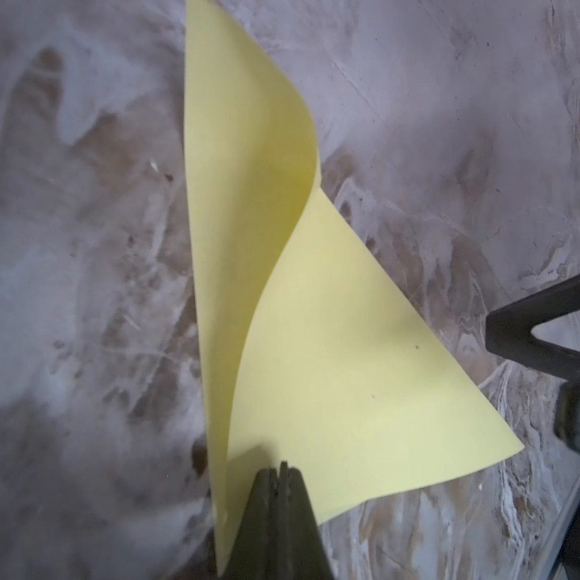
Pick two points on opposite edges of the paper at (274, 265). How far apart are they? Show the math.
Actual size ≈ 14.8 cm
Opposite edges: (186, 41), (367, 499)
Size in pixels = √((367 - 186)² + (499 - 41)²) = 492 px
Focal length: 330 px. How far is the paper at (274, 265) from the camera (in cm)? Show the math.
Distance = focal length · actual size / size in pixels = 330 · 14.8 / 492 = 9.9 cm
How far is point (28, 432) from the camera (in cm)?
6.9
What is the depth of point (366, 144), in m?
0.128
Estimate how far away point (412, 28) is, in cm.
14.8
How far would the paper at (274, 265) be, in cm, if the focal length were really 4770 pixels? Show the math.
Distance = focal length · actual size / size in pixels = 4770 · 14.8 / 492 = 143.5 cm
